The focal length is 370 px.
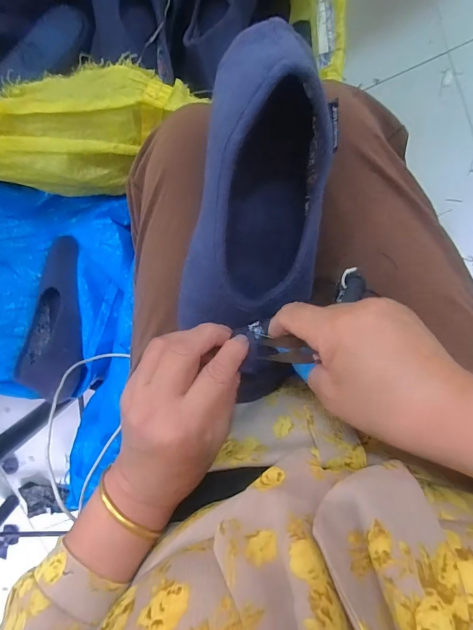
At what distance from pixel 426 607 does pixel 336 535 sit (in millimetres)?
38

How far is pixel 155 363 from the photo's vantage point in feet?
0.770

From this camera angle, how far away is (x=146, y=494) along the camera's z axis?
0.248m

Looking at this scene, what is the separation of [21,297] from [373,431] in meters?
0.622

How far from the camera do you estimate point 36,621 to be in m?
0.230

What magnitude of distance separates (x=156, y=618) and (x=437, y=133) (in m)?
0.873

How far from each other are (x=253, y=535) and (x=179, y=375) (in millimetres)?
97

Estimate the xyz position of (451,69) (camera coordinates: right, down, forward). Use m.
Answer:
(0.406, -0.465, 0.696)

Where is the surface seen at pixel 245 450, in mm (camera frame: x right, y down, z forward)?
(6, 96, 262)

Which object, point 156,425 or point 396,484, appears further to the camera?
point 156,425

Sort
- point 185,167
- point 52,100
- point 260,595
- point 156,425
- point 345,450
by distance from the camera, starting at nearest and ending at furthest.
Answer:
point 260,595 → point 156,425 → point 345,450 → point 185,167 → point 52,100

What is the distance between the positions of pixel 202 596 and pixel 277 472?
0.063 meters

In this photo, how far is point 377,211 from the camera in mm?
284

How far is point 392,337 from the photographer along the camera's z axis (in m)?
0.201

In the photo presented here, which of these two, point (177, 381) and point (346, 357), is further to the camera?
point (177, 381)

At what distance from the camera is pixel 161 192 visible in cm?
29.7

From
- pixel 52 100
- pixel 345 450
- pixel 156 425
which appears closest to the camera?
pixel 156 425

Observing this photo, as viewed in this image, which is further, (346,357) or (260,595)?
(346,357)

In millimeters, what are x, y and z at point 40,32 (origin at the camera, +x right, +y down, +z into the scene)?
(-274, -396, 515)

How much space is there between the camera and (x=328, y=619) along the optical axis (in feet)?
0.438

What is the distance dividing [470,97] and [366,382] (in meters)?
0.774

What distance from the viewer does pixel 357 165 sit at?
0.281 meters

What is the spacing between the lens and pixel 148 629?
148 mm
